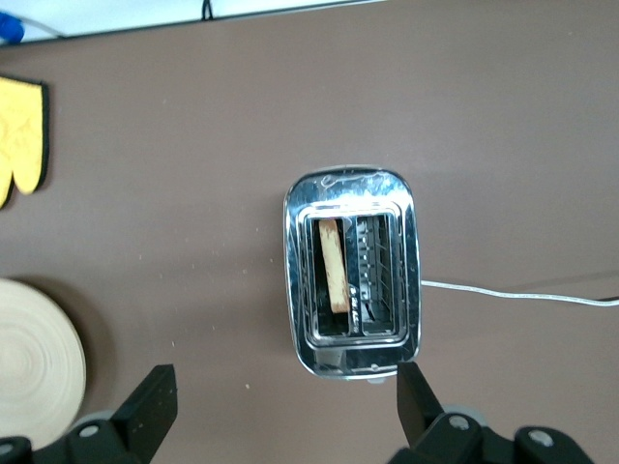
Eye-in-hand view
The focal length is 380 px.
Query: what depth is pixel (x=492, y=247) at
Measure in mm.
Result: About 594 millimeters from the camera.
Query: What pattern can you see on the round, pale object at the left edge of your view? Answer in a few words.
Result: Faint concentric rings
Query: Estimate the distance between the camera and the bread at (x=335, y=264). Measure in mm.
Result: Around 437 millimeters.
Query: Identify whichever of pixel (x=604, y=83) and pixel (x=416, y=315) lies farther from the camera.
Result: Pixel (x=604, y=83) is farther.
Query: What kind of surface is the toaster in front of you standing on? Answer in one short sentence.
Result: It is standing on a plain, flat, brownish-grey surface.
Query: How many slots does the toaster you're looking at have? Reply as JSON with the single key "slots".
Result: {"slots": 2}
